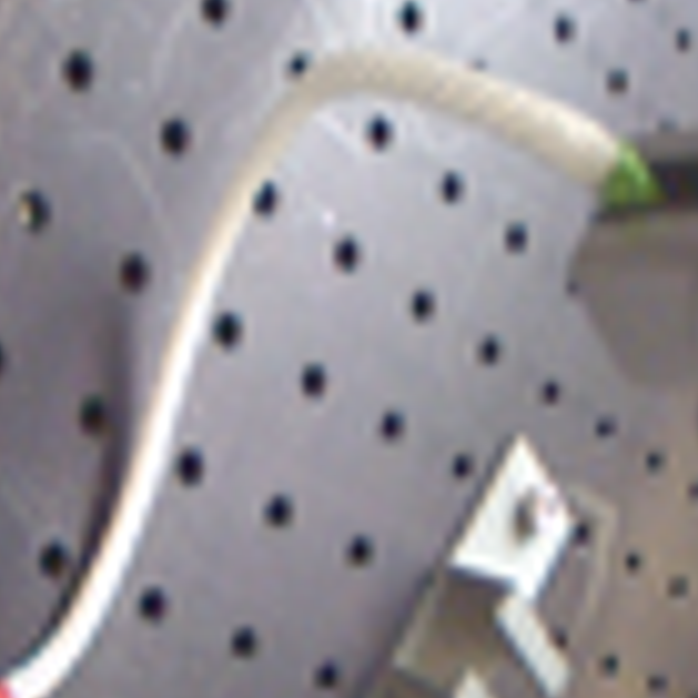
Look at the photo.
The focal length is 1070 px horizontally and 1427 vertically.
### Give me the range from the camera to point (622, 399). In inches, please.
It's 12.4 inches away.

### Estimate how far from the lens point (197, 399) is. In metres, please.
0.238 metres from the camera.

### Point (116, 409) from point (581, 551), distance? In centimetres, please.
Approximately 14.8 centimetres.

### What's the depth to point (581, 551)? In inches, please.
Roughly 12.1 inches from the viewpoint.

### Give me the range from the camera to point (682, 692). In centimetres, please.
About 33.9 centimetres.

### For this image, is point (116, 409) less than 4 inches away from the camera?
No

